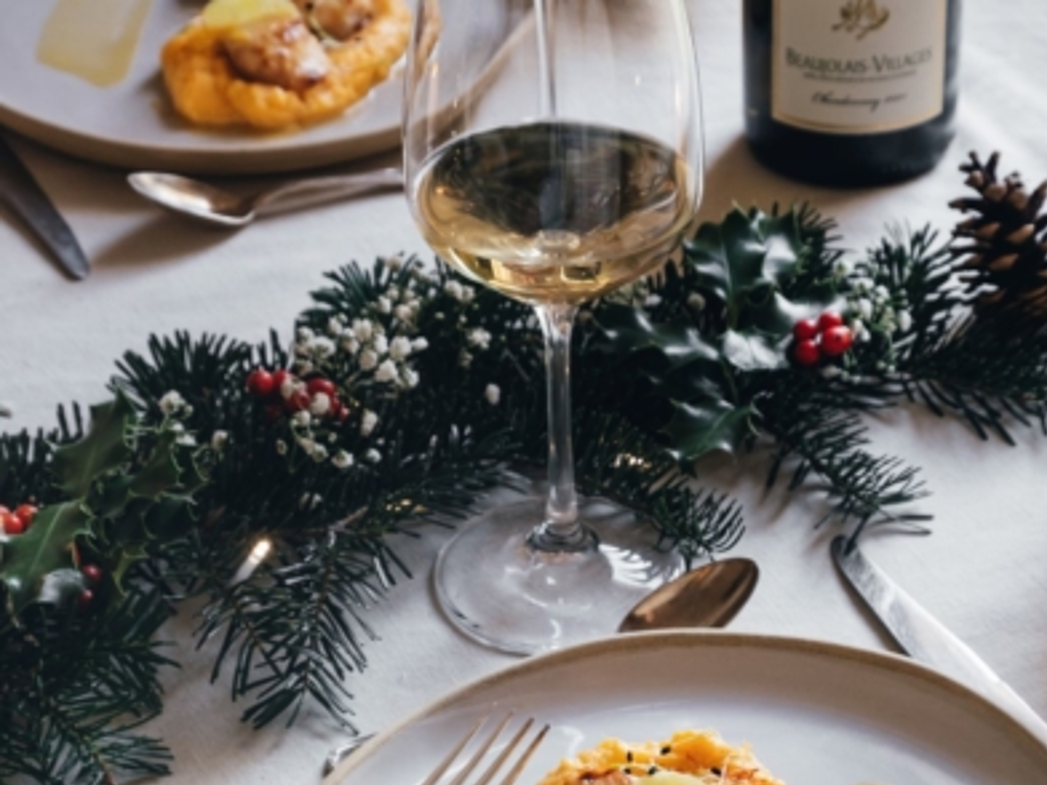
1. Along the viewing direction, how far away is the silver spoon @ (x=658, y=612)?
84.8 cm
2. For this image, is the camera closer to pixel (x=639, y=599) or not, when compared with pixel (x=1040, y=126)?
Yes
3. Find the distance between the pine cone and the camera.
96.9 cm
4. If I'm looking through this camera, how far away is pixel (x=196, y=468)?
86.1 cm
